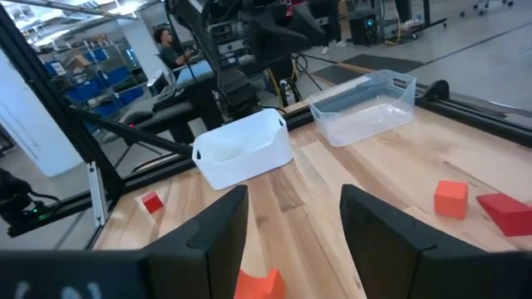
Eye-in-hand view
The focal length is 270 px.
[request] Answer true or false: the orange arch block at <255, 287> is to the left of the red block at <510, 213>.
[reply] true
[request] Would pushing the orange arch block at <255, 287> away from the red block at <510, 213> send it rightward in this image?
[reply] no
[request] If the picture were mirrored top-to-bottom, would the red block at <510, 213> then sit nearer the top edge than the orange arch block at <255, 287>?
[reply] no
